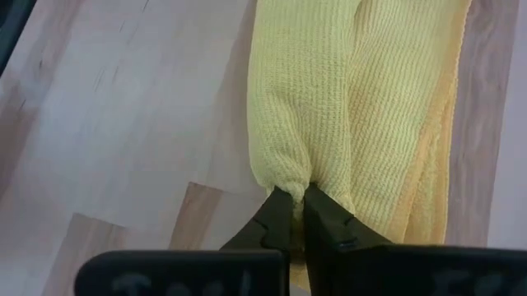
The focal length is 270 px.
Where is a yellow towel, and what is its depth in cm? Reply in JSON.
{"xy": [362, 114], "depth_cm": 10.8}
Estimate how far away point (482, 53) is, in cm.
11.9
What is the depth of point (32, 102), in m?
0.11
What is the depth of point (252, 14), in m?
0.12
